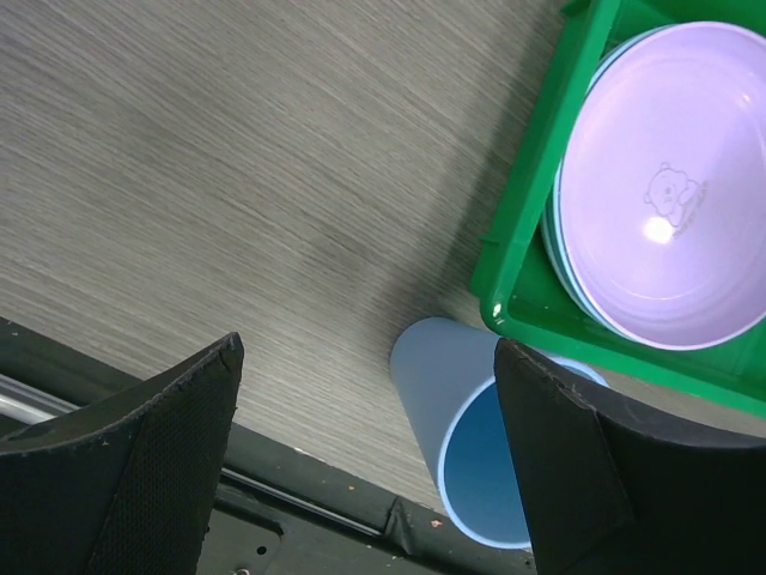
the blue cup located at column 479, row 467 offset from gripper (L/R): Right 0.05 m
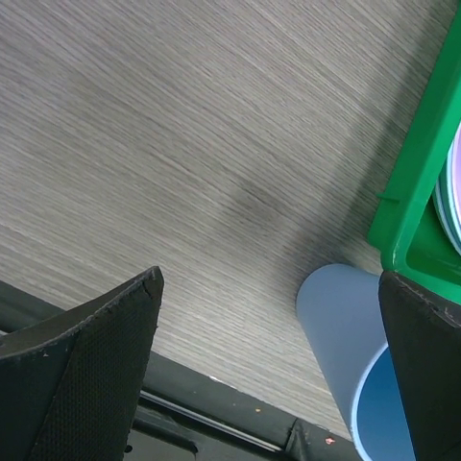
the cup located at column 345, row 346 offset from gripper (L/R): Right 0.03 m
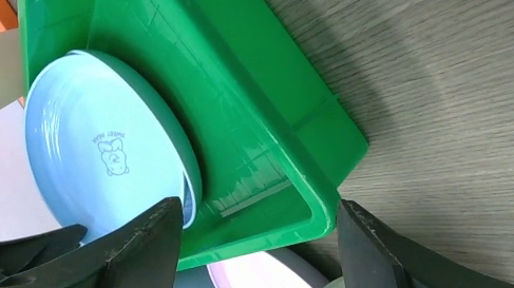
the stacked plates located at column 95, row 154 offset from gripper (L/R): Left 0.18 m
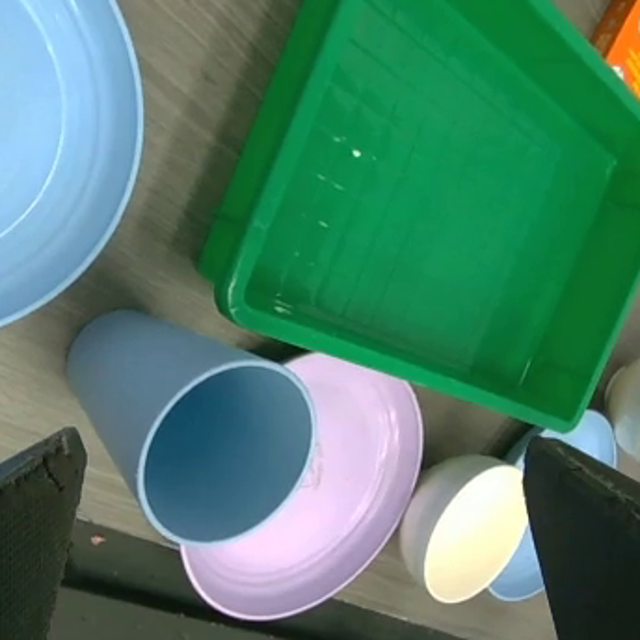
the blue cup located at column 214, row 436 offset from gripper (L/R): Left 0.05 m
